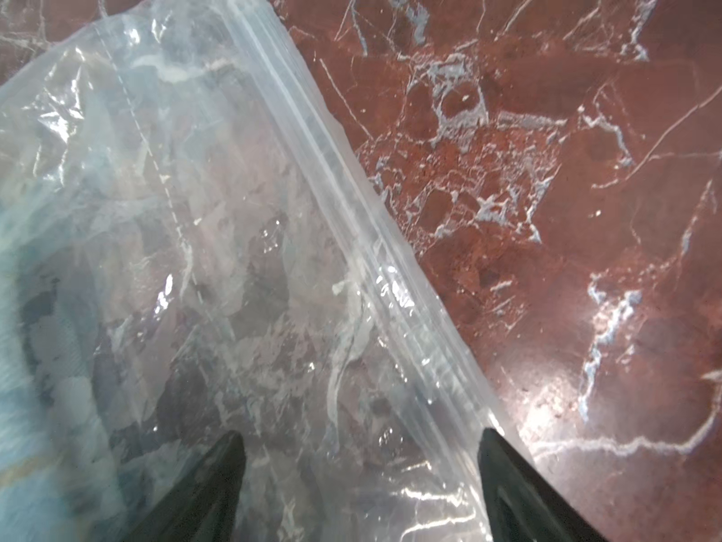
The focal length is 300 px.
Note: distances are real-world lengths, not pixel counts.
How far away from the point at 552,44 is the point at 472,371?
0.157m

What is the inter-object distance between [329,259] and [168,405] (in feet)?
0.415

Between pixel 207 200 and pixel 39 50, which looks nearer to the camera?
pixel 207 200

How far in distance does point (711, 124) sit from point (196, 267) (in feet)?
0.872

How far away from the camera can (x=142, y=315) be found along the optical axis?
0.190m

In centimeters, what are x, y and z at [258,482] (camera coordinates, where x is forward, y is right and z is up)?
(16.1, -5.4, -10.5)

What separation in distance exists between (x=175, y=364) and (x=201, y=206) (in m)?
0.091

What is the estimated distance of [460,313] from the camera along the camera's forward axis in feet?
0.484

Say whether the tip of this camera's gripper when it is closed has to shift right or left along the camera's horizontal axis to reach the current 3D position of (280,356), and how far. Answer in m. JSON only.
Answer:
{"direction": "left", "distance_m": 0.044}

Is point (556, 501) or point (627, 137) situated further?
point (627, 137)

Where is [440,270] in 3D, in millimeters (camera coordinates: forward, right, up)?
(152, 40, 0)

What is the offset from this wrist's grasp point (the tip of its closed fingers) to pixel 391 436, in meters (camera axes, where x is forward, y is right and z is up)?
(0.052, 0.015, -0.026)

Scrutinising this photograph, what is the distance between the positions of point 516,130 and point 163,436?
25.0cm

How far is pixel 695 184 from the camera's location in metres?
0.132

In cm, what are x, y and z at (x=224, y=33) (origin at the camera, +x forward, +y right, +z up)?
(19.9, -9.0, 14.8)

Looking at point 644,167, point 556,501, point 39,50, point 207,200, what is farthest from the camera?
point 39,50

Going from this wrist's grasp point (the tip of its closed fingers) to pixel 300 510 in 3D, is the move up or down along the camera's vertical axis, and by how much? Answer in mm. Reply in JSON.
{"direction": "down", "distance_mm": 64}

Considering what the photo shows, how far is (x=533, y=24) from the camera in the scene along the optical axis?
0.155m

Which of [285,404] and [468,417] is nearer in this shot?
[468,417]

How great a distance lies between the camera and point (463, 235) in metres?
0.151

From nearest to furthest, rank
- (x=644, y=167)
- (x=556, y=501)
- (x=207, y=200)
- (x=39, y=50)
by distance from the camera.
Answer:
1. (x=556, y=501)
2. (x=644, y=167)
3. (x=207, y=200)
4. (x=39, y=50)

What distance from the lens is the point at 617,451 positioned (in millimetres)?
127

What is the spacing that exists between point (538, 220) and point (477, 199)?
1.16 inches

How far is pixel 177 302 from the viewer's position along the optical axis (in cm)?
18.5

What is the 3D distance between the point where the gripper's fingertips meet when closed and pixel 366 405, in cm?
5.8

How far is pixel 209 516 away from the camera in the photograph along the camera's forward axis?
7.6 centimetres

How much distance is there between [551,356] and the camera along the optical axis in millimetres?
137
